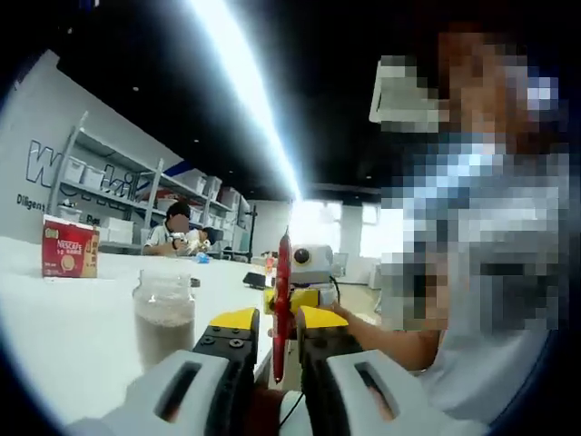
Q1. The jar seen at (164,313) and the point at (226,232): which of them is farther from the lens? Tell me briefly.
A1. the point at (226,232)

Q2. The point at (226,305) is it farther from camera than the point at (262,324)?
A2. Yes

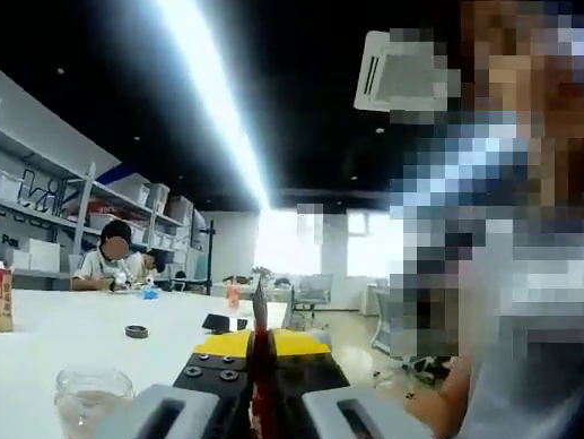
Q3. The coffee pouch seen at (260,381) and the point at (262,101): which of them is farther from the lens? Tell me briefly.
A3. the point at (262,101)

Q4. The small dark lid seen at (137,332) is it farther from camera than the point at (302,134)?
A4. No

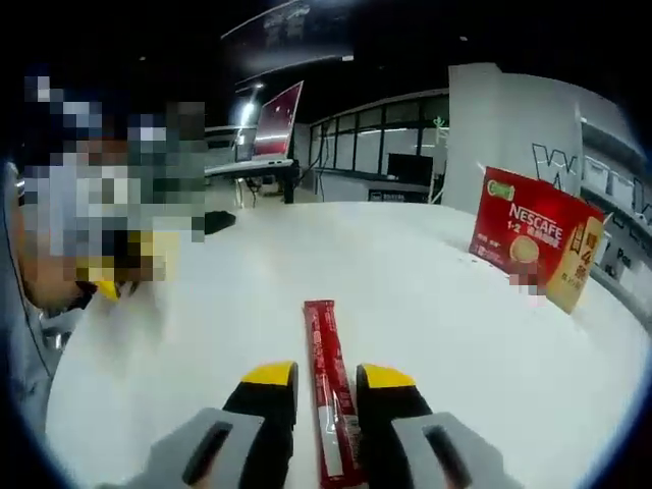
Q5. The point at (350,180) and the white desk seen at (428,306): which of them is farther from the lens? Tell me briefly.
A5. the point at (350,180)

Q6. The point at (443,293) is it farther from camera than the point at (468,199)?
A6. No

